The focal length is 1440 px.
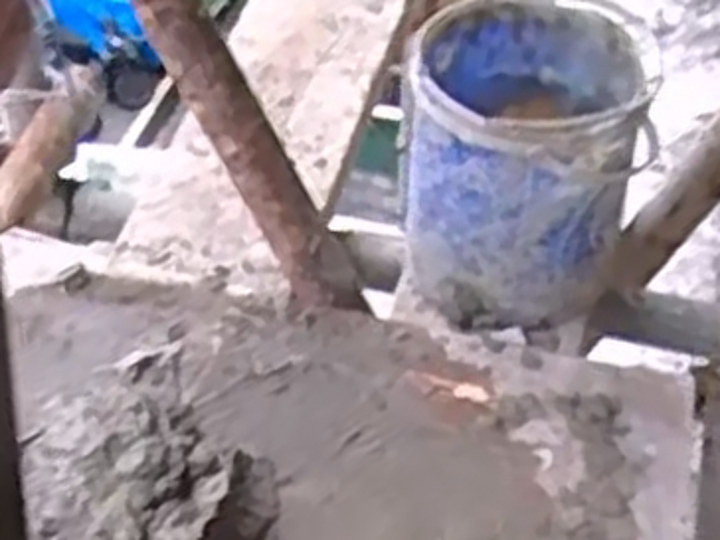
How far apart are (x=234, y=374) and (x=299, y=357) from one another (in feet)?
0.175

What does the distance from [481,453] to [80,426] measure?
28.1 cm

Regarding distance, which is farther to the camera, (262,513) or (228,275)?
(228,275)

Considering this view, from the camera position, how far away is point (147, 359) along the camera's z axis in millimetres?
1059

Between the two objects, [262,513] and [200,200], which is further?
[200,200]

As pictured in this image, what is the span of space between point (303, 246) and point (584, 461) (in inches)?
10.17

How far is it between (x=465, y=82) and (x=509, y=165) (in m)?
0.166

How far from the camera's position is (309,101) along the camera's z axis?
4.321 feet

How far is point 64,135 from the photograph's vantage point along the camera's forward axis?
1.288m

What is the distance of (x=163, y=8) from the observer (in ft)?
3.247

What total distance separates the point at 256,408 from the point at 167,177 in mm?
285

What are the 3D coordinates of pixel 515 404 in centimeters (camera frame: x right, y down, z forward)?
(11.1, 9.7, 105.5)

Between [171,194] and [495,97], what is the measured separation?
28.7cm

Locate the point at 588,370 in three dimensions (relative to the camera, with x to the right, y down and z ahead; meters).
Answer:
(0.168, 0.074, 1.083)

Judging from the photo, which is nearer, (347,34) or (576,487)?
(576,487)

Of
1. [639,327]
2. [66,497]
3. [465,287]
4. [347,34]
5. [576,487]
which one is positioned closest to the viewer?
[66,497]

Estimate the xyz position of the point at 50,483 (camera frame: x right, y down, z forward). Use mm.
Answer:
(-196, 136, 910)

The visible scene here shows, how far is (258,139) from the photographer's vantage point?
3.477 feet

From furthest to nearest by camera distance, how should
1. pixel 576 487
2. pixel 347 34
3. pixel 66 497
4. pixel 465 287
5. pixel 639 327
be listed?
pixel 347 34 → pixel 639 327 → pixel 465 287 → pixel 576 487 → pixel 66 497

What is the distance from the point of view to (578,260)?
108.3 centimetres

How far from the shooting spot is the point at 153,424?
0.960m

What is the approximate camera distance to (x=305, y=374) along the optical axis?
3.501 feet

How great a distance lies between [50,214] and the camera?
1276mm
